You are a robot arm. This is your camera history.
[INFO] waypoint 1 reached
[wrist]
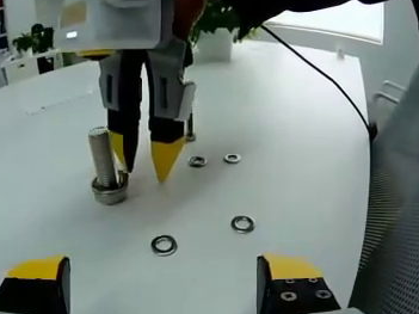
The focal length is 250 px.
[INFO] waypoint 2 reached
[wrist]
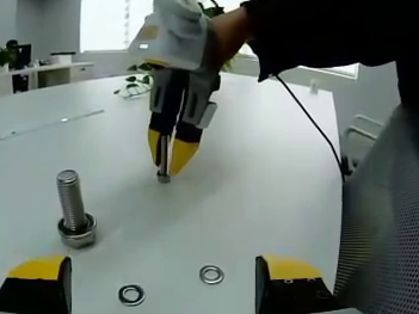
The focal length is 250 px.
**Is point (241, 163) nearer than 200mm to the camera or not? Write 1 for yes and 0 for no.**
0

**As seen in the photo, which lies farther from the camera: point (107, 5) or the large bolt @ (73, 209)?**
point (107, 5)

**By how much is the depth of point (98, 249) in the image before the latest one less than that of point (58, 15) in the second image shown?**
3884mm

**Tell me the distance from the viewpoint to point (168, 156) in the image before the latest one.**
228mm

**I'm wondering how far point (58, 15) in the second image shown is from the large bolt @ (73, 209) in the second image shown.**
5756mm

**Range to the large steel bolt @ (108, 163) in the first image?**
209mm

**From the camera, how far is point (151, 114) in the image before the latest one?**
212mm

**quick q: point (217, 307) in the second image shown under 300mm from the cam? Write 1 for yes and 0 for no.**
1

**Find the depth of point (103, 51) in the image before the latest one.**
145mm

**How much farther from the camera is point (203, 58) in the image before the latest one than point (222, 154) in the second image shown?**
490mm

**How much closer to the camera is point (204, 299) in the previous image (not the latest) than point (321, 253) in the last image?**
86mm

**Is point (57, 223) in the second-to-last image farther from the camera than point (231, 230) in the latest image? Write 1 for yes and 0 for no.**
0

